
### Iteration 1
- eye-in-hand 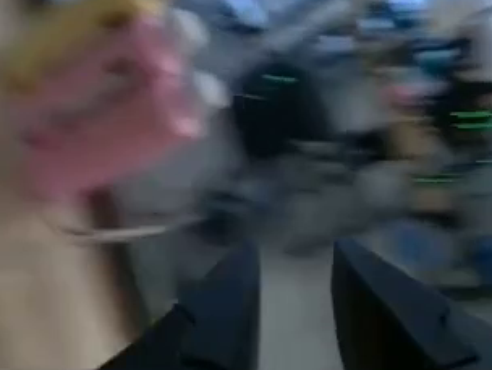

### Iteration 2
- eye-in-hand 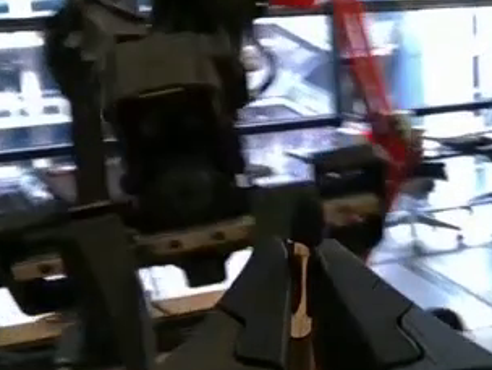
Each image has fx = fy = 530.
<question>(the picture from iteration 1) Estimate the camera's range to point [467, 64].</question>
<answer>303cm</answer>
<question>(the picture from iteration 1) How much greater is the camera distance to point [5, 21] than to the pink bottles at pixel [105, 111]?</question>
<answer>8cm</answer>
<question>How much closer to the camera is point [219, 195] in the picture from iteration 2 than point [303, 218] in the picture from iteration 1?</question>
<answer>312cm</answer>
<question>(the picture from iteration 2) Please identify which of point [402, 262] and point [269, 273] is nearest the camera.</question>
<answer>point [269, 273]</answer>
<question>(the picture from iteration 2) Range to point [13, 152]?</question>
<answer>341cm</answer>
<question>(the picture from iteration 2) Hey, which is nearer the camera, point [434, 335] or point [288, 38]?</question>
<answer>point [434, 335]</answer>
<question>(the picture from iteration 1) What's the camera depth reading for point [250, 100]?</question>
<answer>310cm</answer>
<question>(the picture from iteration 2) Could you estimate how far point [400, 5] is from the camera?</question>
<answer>378cm</answer>
